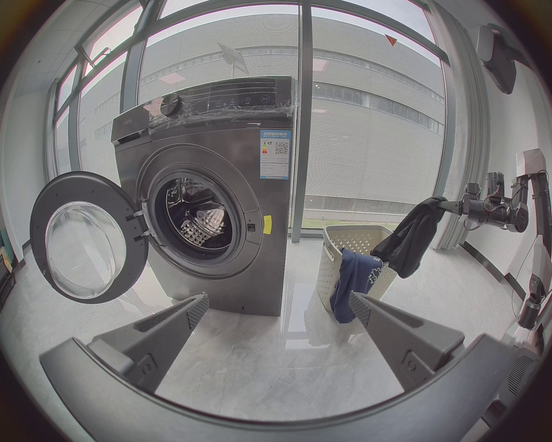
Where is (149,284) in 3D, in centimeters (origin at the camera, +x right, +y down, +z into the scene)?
(-76.1, 38.1, 68.3)

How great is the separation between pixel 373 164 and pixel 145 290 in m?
1.802

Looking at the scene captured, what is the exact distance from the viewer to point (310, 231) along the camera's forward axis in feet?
4.031

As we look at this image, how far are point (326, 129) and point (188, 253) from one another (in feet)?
3.695

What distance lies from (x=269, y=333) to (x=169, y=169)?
70.1 centimetres

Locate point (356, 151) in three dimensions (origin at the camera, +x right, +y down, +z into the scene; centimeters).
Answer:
(61.1, -52.6, 99.7)

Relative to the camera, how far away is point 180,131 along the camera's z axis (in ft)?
0.964

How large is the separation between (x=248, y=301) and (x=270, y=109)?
2.069ft

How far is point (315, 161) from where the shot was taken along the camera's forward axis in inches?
41.25

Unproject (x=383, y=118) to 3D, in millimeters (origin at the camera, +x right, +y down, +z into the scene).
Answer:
(837, -796, 863)

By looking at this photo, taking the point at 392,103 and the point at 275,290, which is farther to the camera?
the point at 392,103

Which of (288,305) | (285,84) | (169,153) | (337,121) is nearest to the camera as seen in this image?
(285,84)

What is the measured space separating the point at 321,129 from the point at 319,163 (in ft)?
0.834

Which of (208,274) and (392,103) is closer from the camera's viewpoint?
(208,274)

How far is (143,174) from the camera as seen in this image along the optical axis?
1.157 ft

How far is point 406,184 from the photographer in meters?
1.083

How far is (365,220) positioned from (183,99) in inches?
57.89

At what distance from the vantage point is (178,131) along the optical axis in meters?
0.293

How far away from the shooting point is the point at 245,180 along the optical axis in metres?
0.350

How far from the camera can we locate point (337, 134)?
0.951 metres

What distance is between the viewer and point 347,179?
1.096m

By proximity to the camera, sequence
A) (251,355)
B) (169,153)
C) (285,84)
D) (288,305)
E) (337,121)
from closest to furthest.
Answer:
(285,84)
(169,153)
(251,355)
(288,305)
(337,121)

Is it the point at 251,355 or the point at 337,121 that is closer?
the point at 251,355
